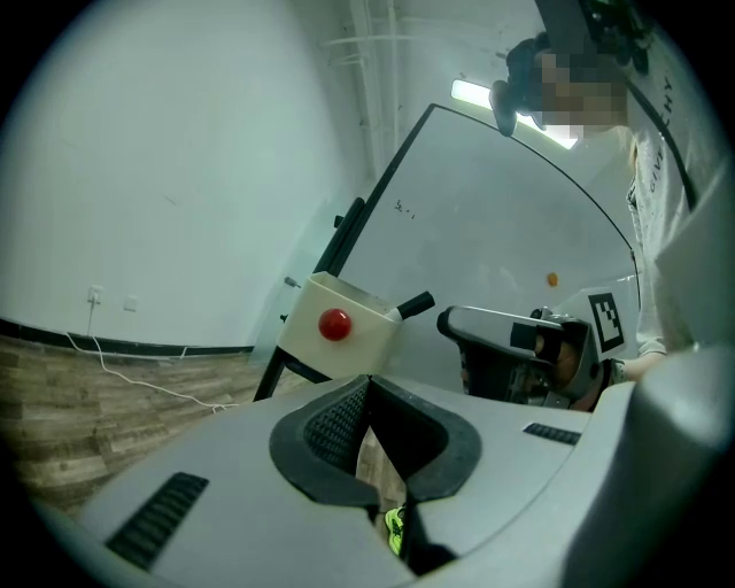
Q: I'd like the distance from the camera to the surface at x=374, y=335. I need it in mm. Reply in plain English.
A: The surface at x=374, y=335 sits about 170 mm away.
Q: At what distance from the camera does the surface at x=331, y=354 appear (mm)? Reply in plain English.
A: I'd estimate 168 mm.
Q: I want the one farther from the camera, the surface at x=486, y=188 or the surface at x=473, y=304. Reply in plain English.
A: It would be the surface at x=486, y=188.
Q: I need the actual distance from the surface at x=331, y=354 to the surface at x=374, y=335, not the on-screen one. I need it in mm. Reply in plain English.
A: They're about 48 mm apart.
